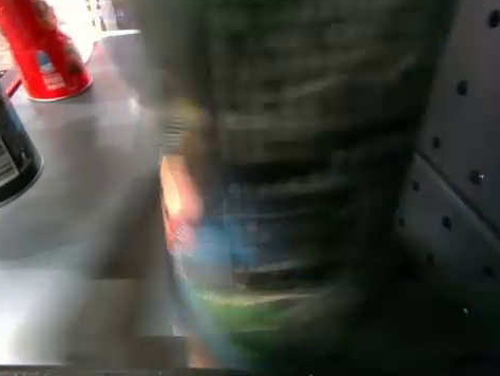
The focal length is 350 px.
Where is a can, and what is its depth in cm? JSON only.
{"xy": [55, 75], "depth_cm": 34.9}
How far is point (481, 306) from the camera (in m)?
0.140
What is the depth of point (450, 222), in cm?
15.7
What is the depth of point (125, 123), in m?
0.334
